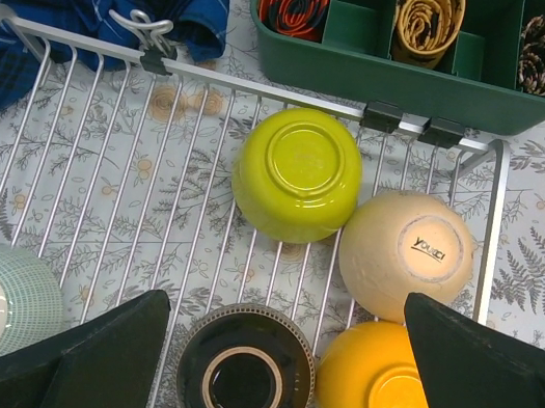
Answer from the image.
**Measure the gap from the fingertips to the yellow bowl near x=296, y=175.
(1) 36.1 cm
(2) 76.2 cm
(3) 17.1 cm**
3

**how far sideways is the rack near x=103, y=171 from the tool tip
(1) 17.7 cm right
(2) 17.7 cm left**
2

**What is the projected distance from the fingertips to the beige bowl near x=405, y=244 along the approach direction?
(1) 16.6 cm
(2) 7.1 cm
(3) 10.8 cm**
3

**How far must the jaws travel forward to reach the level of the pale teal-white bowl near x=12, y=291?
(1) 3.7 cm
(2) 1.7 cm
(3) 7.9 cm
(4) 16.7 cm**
3

